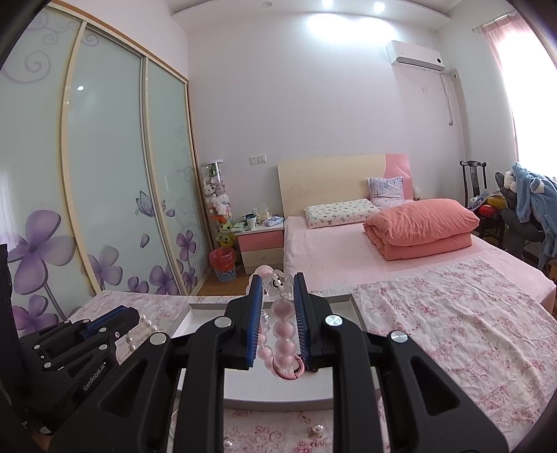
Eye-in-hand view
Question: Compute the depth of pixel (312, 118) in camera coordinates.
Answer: 204 centimetres

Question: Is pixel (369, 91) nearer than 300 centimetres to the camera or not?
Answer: yes

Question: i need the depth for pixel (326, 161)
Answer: 210 centimetres

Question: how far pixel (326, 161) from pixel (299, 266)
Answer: 131 centimetres

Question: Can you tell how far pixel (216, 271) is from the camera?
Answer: 202 centimetres

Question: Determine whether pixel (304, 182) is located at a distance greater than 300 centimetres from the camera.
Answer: no

